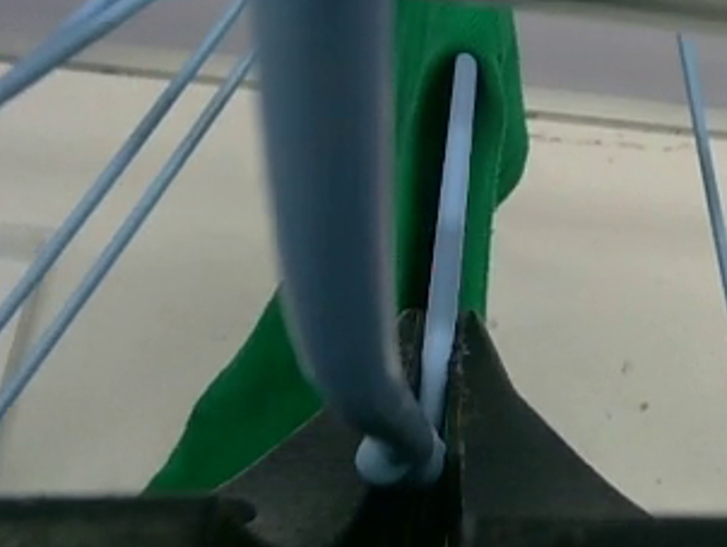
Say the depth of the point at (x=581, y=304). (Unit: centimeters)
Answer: Around 60.9 centimeters.
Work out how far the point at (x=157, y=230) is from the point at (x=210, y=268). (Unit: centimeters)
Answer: Around 4.5 centimeters.
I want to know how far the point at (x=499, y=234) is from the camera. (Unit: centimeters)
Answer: Around 62.8 centimeters.
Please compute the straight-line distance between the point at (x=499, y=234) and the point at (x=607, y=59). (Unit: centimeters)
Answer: Around 14.1 centimeters.
